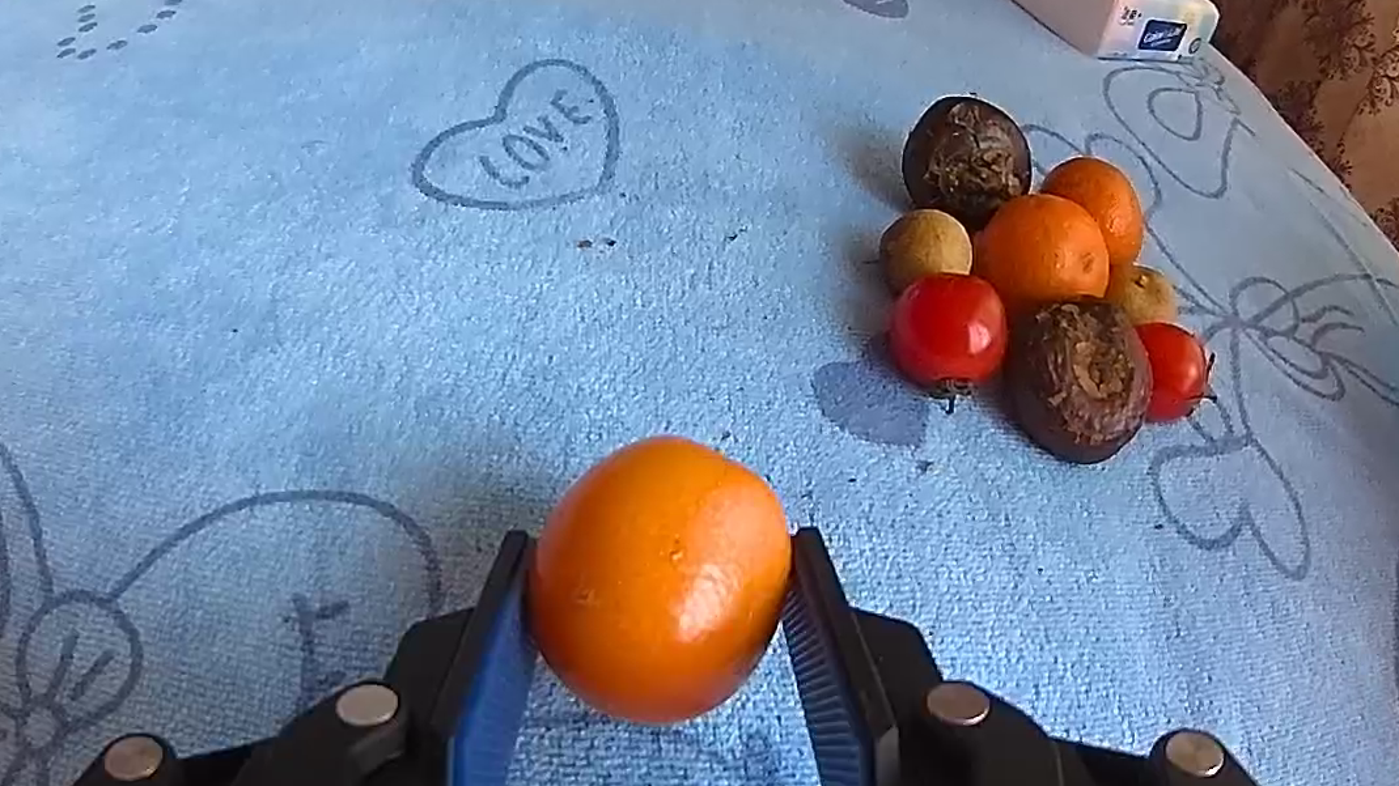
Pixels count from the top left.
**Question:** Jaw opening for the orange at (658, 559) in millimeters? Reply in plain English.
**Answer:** It measures about 34 mm.

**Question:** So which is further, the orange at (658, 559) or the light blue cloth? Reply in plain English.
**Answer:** The light blue cloth is more distant.

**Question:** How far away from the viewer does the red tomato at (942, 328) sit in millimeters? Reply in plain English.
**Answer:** The camera is 180 mm from the red tomato at (942, 328).

